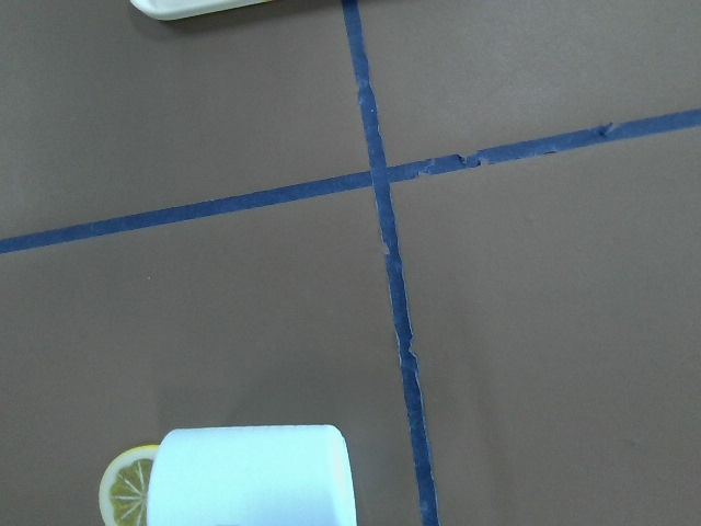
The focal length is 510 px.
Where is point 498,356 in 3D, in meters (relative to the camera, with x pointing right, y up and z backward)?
(0.080, -0.052, -0.277)

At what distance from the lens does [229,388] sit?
29.7 centimetres

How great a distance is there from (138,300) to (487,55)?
0.262 metres

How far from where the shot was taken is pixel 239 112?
325mm

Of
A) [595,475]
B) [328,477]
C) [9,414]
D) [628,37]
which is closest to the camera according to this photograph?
[328,477]

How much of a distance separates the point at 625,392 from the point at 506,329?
0.222ft

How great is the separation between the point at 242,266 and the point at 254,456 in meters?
0.115

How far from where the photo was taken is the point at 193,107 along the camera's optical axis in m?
0.330

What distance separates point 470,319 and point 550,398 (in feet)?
0.191

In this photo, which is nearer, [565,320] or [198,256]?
[565,320]

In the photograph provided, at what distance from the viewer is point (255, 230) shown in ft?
1.019

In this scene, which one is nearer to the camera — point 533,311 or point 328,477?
point 328,477

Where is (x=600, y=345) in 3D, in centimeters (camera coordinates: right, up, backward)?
(13.3, -4.5, -27.0)

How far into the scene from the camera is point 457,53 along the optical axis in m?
0.309

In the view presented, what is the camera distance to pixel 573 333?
0.898 ft

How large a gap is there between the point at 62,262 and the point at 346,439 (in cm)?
21.3

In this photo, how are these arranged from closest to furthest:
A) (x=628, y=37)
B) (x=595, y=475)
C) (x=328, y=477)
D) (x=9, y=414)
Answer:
(x=328, y=477) → (x=595, y=475) → (x=628, y=37) → (x=9, y=414)

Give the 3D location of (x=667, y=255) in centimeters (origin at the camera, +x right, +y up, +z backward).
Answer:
(17.0, 0.3, -27.3)

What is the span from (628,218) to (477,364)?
116 mm

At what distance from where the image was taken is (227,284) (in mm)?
308

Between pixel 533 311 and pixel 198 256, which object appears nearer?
pixel 533 311

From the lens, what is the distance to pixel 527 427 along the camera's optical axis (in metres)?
0.269

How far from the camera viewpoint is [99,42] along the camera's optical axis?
13.78 inches
